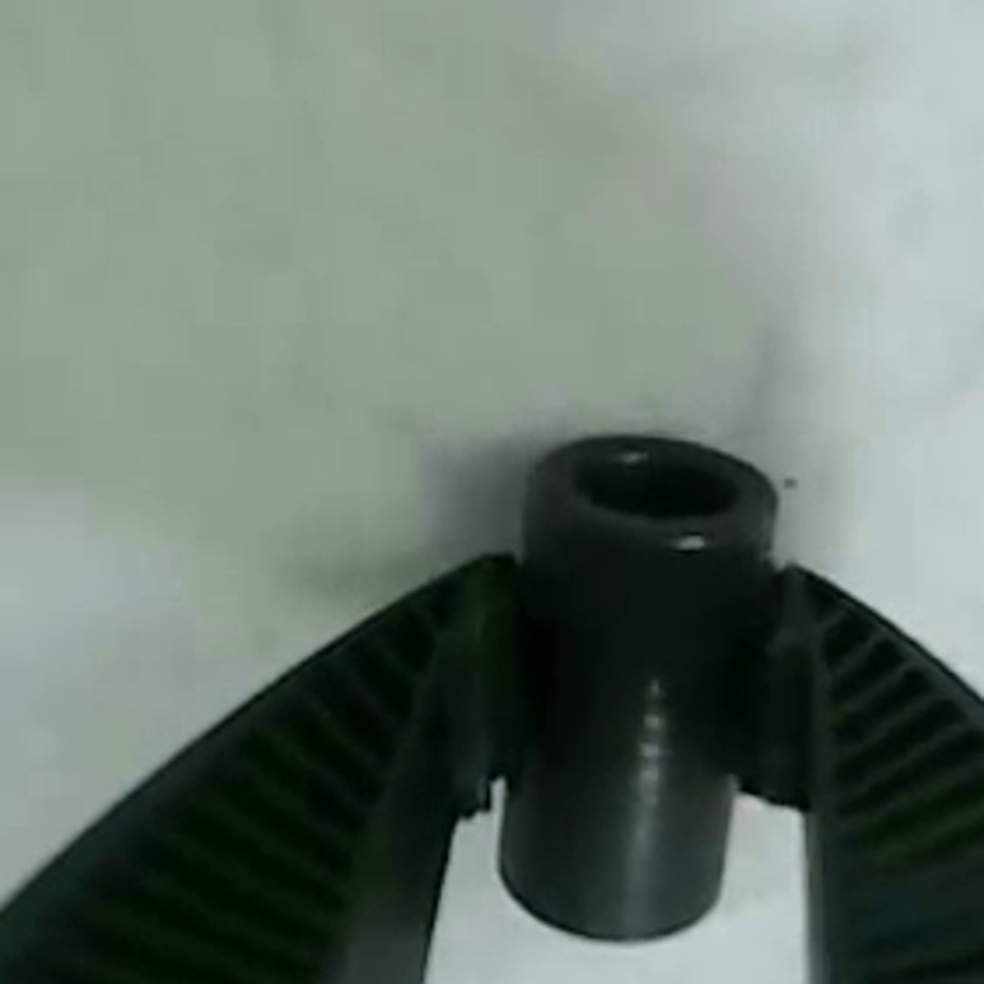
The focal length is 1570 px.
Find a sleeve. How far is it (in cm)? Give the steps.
Location: (632, 730)
Edge pixels: (625, 938), (661, 439)
Span in pixels = √((661 − 625)² + (938 − 439)²) = 500 px
Physical span ≈ 4.1 cm
Depth = focal length × physical span ÷ span in pixels = 1570 × 4.1 ÷ 500 = 12.9 cm
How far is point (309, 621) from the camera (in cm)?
14.1
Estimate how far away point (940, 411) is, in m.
0.13
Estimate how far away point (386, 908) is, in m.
0.10
